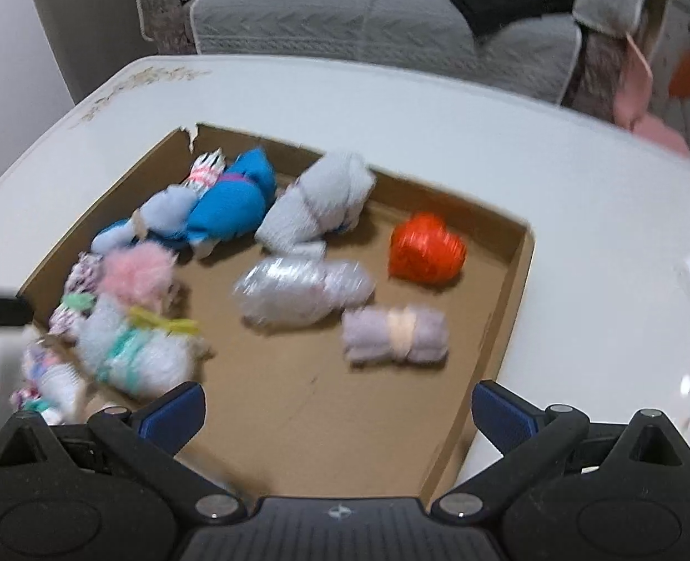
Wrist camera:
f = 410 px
**What's the as-the-crow-flies distance from point column 666, row 166 to point column 586, row 302 (centimeters)?**
About 23.0 cm.

**Please determine how far apart point column 525, row 505 and point column 353, row 91 are. [centimeters]**
About 47.9 cm.

**Tell me how far into the scene point column 227, row 135 sits, measured from the camera. [centimeters]**
About 32.3 cm.

**Which has the larger distance to the camera, point column 353, row 91 or point column 185, row 244?**
Point column 353, row 91.

**i need the depth for point column 586, row 302
[centimeters]**
About 26.5 cm.

**Find the distance between point column 375, row 180 and the camera. [centimeters]**
About 28.6 cm.

